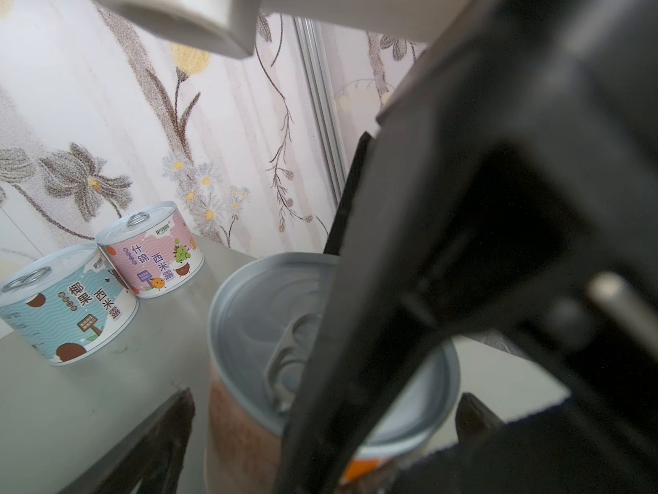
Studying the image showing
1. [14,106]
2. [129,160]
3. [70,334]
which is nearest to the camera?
[70,334]

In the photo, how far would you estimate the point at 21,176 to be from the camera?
334mm

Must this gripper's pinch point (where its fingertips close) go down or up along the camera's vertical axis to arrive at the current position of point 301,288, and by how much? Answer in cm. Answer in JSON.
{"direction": "up", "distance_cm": 3.7}

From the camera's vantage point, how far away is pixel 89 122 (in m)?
0.379

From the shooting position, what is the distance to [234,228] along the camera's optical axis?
0.584m

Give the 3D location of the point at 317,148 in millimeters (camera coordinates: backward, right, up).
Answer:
(-750, -31, 252)

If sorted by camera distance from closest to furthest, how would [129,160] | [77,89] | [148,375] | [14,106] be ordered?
1. [148,375]
2. [14,106]
3. [77,89]
4. [129,160]

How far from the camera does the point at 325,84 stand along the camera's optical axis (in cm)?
67.0

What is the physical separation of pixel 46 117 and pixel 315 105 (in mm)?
518

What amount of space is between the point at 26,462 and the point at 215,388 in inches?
7.48

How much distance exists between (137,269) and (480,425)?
0.905ft

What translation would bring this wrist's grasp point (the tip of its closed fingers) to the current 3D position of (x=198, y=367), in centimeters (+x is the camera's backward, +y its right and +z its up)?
(-8.6, -8.3, -2.4)

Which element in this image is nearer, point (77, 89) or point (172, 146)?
point (77, 89)

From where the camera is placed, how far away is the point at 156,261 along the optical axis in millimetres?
250

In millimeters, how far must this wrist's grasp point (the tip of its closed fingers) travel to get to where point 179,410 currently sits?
45

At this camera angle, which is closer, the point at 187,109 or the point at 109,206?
the point at 109,206

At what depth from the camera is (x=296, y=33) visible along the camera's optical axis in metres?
0.627

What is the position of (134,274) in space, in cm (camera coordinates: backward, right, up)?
(-24.9, -17.9, -2.4)

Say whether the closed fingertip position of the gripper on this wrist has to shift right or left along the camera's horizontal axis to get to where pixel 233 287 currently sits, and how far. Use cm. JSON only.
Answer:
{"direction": "left", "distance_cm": 2.7}

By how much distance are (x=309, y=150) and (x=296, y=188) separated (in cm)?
10.6

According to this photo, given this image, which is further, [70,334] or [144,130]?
[144,130]

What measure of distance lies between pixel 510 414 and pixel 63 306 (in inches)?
11.20

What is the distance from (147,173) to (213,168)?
0.380 ft

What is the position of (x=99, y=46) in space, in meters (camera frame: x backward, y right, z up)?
(-0.375, -0.323, 0.262)

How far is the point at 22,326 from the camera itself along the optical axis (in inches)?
7.60

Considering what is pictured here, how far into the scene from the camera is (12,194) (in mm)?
331

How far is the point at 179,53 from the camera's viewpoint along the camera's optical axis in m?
0.453
